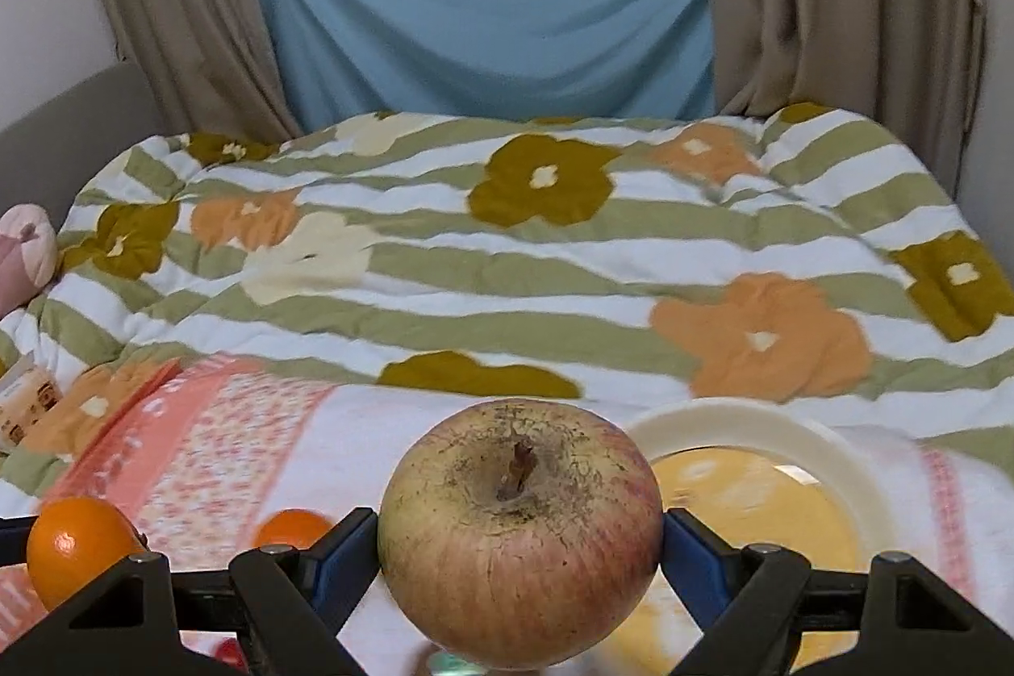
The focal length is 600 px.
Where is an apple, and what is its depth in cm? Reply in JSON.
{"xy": [522, 518], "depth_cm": 11.8}
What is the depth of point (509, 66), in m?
1.371
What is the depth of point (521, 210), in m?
0.938
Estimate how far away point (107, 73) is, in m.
1.169
